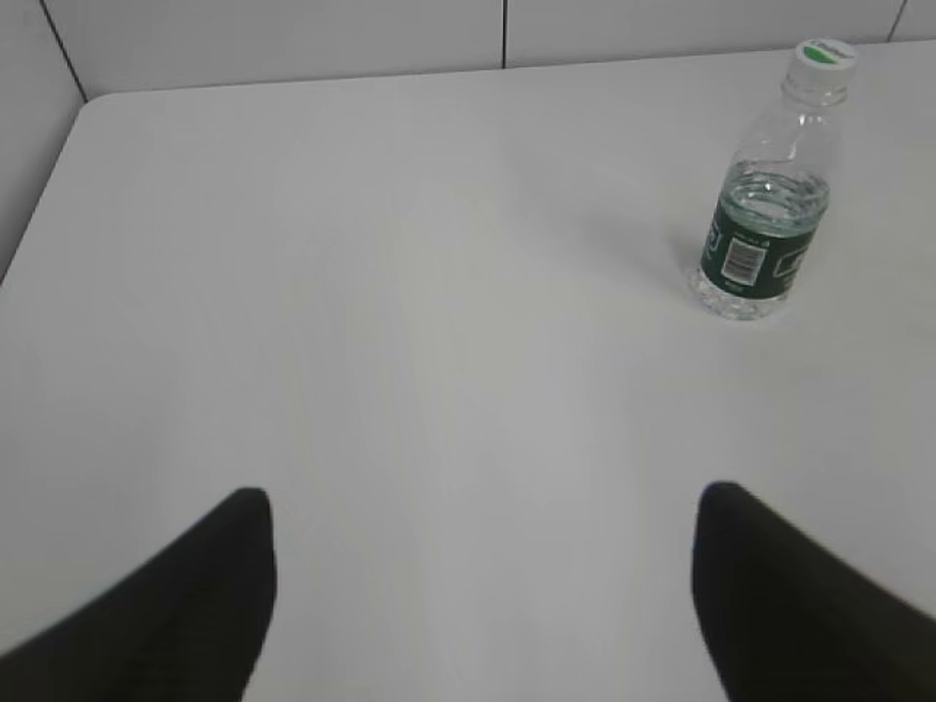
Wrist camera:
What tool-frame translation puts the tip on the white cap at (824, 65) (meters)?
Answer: Right 0.176 m, up 0.068 m, forward 0.293 m.
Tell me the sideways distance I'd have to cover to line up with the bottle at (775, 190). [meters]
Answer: Right 0.172 m.
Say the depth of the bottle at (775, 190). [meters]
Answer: ~0.417 m.
